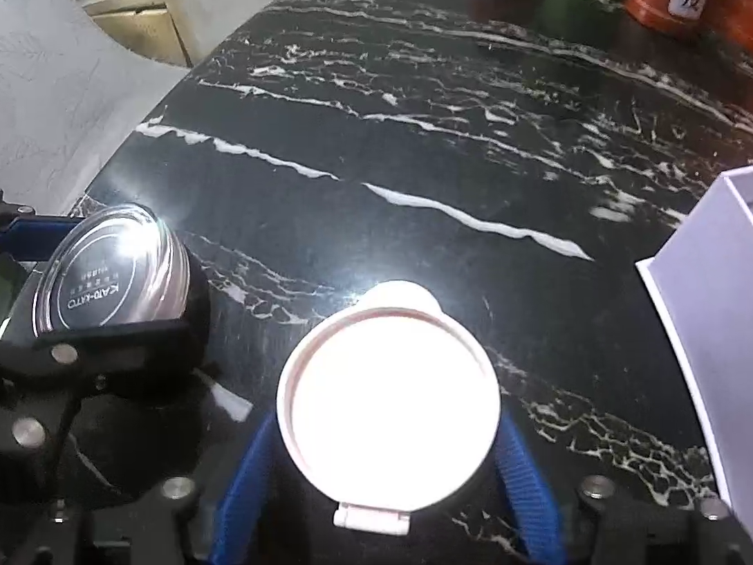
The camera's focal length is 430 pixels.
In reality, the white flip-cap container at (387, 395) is 5.8 centimeters wide.
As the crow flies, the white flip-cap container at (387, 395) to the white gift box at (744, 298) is 11.0 centimeters.
